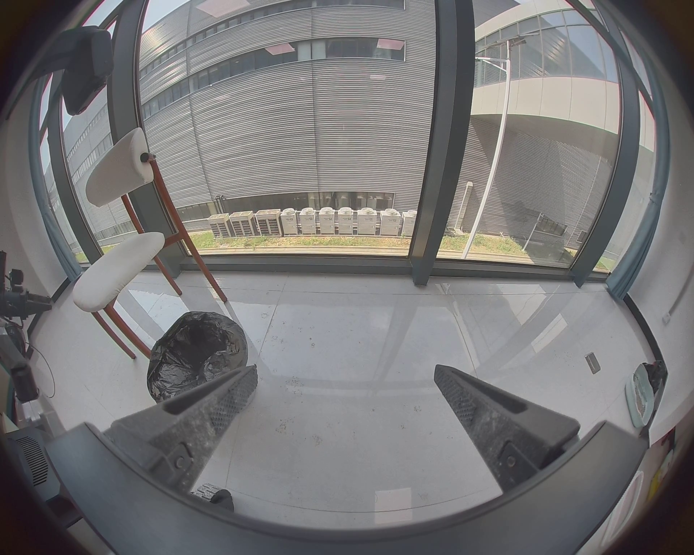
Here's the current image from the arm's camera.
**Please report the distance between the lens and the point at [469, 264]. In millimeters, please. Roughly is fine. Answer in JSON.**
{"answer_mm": 956}

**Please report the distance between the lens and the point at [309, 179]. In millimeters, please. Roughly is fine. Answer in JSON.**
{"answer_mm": 759}

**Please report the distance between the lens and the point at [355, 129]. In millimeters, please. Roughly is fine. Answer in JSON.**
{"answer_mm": 617}

